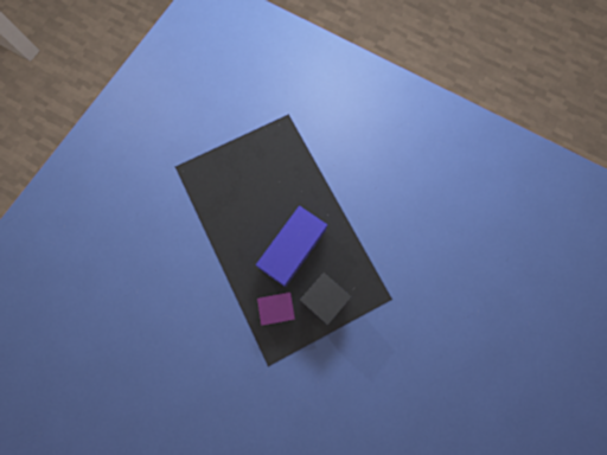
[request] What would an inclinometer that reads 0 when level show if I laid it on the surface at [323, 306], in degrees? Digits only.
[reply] 0
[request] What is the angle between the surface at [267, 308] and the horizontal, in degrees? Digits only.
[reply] 0
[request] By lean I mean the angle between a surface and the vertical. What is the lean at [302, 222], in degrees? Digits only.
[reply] 90
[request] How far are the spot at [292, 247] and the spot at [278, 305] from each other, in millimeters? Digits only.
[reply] 86
